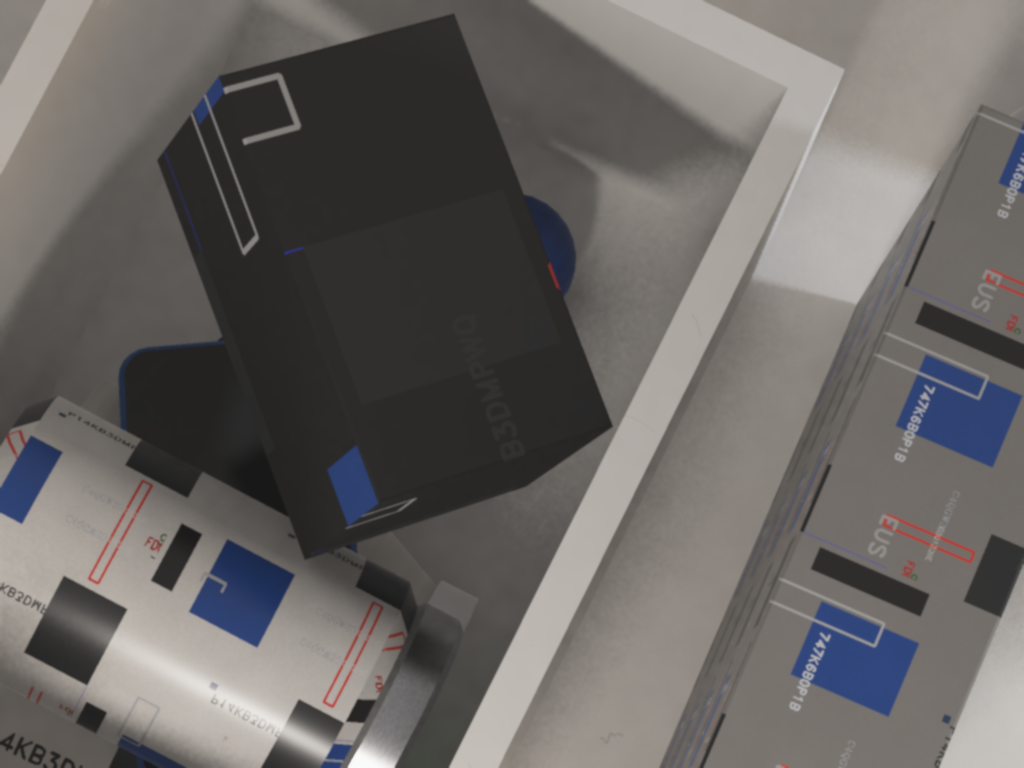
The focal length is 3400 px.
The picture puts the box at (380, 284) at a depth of 35.4 inches.
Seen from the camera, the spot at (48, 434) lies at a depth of 37.1 inches.
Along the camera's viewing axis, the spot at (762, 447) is 44.0 inches out.
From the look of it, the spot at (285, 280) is 35.4 inches from the camera.
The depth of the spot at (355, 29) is 43.1 inches.
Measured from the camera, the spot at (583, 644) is 43.6 inches away.
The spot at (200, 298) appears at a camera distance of 44.1 inches.
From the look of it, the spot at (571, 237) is 43.2 inches from the camera.
